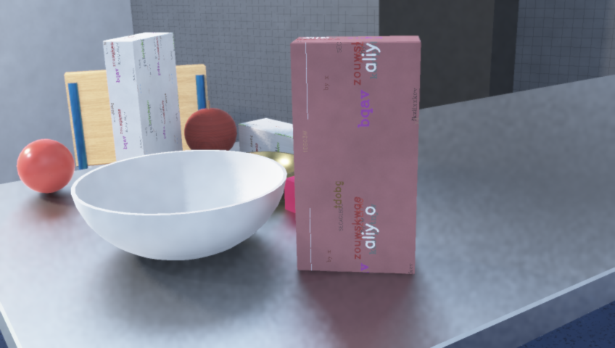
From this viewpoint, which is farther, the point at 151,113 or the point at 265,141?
the point at 265,141

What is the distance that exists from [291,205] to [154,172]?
13.3 centimetres

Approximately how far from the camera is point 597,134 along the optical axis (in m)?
0.89

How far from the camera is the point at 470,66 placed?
7.680 feet

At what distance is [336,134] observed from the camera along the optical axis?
475 mm

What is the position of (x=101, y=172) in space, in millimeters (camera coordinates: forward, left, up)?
(587, 182, 1)

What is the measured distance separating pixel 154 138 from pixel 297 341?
40.2 centimetres

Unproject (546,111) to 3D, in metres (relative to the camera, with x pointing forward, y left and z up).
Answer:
(1.034, -0.372, 0.098)

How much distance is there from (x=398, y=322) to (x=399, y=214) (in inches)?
3.39

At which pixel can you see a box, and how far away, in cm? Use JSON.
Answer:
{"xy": [355, 152], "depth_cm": 47.7}

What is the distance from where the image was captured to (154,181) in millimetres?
624

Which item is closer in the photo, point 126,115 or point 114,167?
point 114,167

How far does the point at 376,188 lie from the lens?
19.02 inches

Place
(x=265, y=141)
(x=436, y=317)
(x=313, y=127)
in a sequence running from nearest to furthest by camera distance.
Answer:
(x=436, y=317) < (x=313, y=127) < (x=265, y=141)

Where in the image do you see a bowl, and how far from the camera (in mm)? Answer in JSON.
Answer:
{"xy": [177, 193], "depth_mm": 627}

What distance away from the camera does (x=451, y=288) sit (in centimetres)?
47.7

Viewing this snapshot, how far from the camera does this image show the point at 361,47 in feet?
1.49

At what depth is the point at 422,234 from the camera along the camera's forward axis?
1.883 ft
